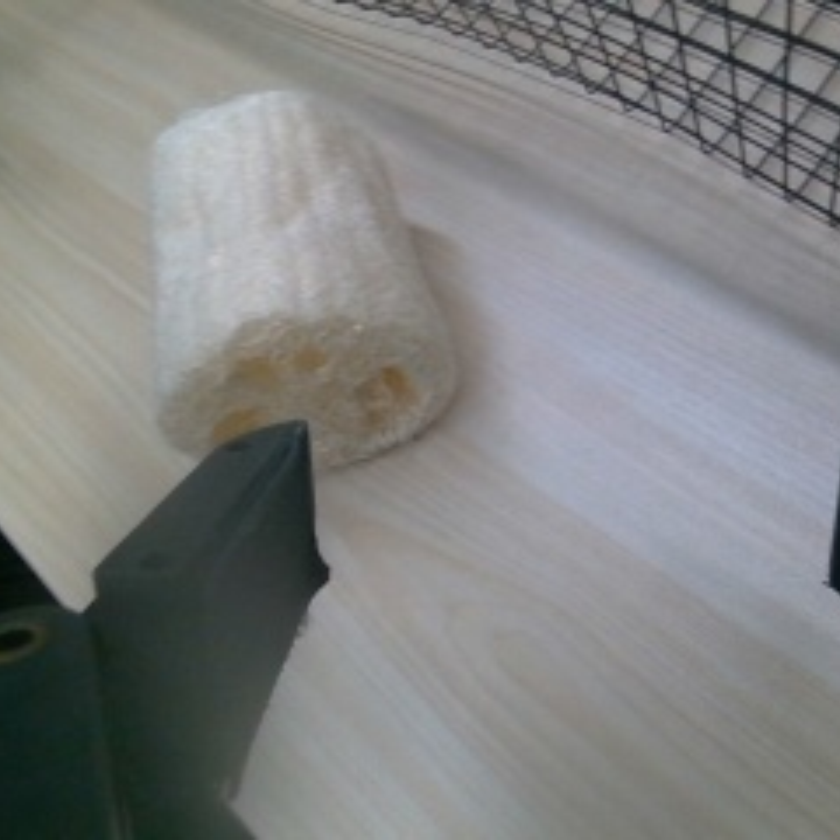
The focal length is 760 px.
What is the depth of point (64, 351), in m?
0.26
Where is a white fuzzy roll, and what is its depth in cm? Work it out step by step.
Position in the image: (302, 337)
Opposite edges: (159, 278), (421, 278)
Span in pixels = 421 - 159 = 262 px
Actual span ~ 5.7 cm
Distance = focal length * actual span / span in pixels = 760 * 5.7 / 262 = 16.5 cm
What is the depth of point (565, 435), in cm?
18.9
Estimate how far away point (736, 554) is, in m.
0.17
